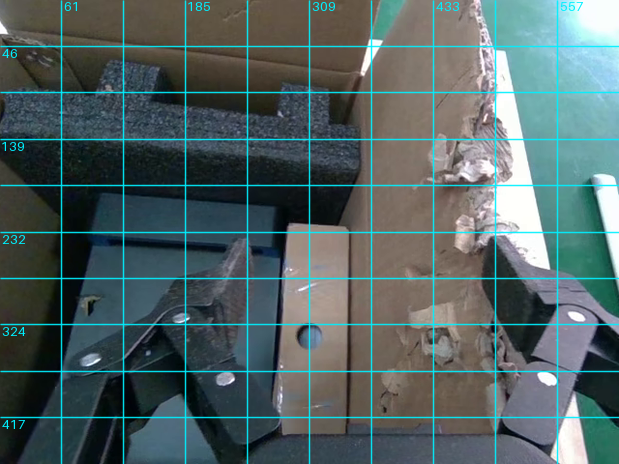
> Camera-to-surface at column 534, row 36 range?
~1643 mm
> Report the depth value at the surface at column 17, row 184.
~357 mm
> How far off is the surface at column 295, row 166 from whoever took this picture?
~334 mm
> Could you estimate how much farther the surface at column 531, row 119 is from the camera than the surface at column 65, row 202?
~1117 mm
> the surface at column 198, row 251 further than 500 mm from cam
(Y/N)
N
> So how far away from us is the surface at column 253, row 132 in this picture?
~335 mm
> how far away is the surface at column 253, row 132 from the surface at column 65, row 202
~188 mm
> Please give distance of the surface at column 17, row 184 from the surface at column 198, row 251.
~149 mm
